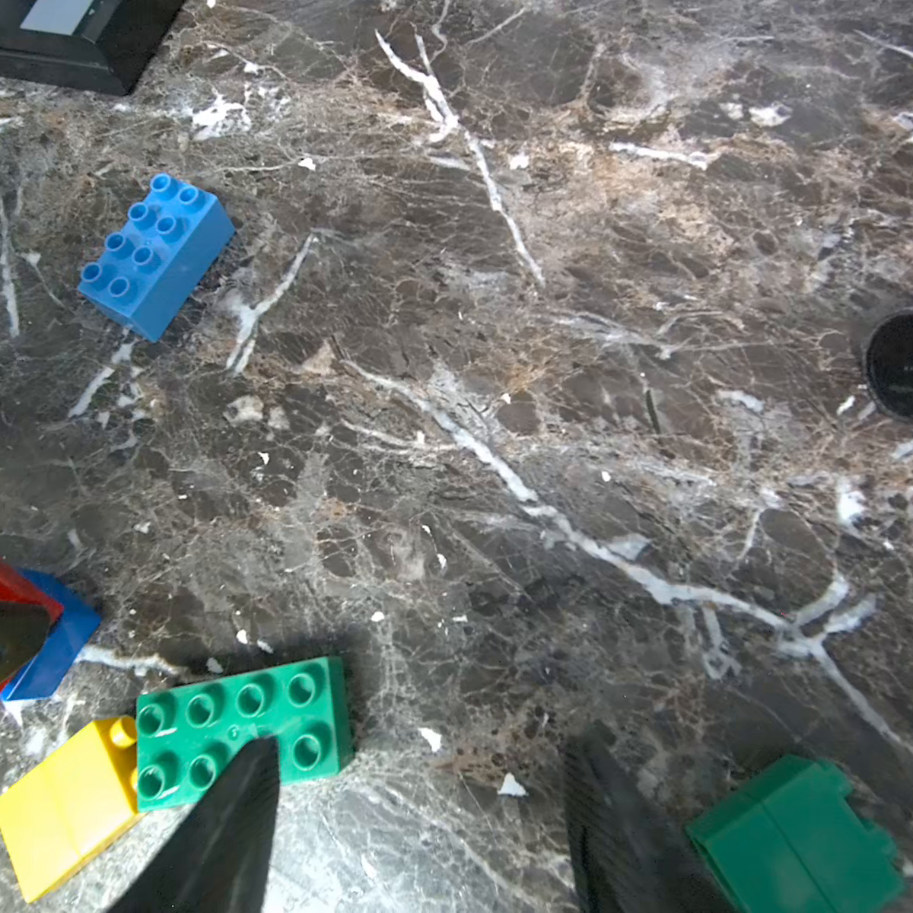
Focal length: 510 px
the small blue brick at (143, 277) actual length: 0.065 metres.
nearer item, the yellow brick at (67, 809) vs the small blue brick at (143, 277): The yellow brick.
the dark blue lego brick at (36, 679) observed depth: 0.175 metres.
